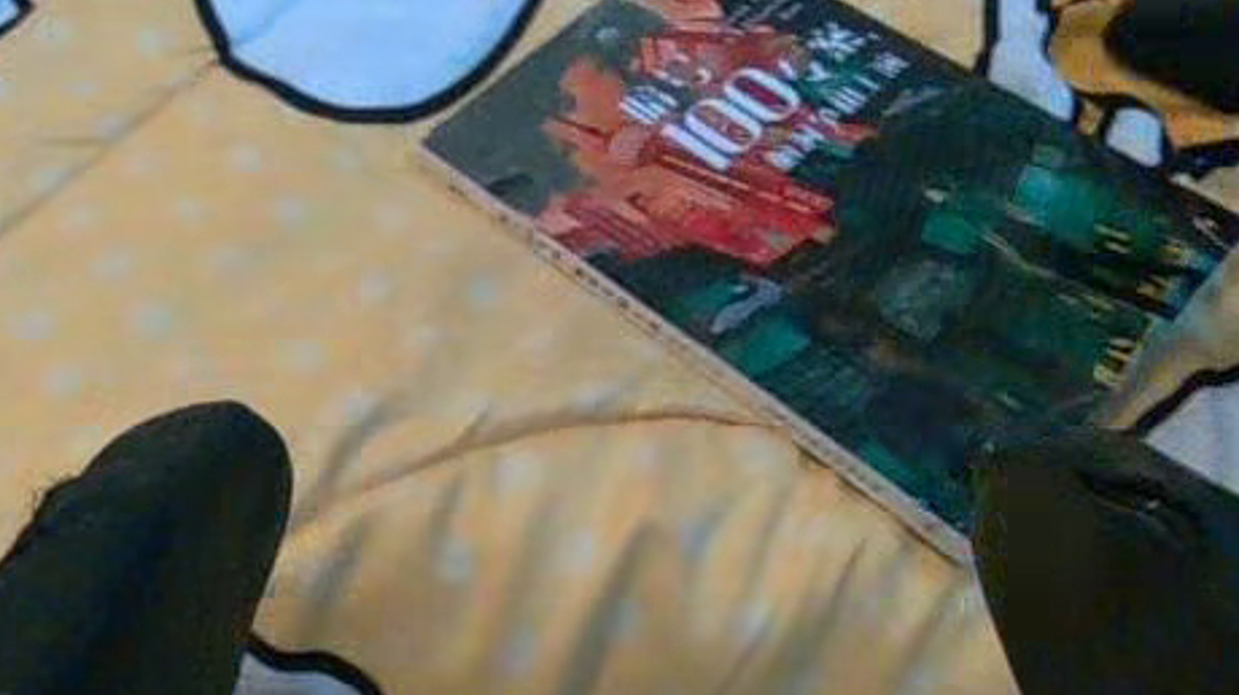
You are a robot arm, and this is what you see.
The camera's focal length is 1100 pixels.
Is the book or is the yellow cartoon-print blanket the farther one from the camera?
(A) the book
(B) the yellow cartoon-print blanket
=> (B)
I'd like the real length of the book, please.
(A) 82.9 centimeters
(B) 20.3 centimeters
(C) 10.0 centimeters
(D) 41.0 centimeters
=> (B)
